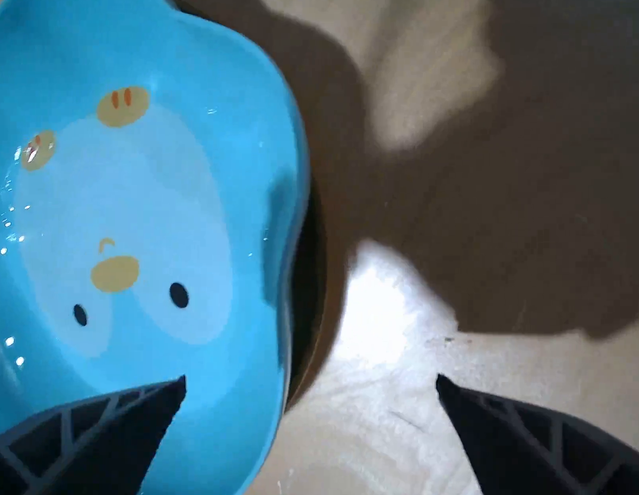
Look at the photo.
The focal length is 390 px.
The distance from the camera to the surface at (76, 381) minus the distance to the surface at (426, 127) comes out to 6 cm.
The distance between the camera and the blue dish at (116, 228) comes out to 18 cm.
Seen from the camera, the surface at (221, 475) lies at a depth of 15 cm.
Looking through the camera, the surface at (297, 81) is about 15 cm away.
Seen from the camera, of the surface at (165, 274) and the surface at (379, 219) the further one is the surface at (165, 274).
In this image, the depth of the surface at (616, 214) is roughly 13 cm.
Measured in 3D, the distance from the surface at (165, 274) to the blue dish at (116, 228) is 3 cm.
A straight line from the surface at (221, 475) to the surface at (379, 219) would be 12 cm long.
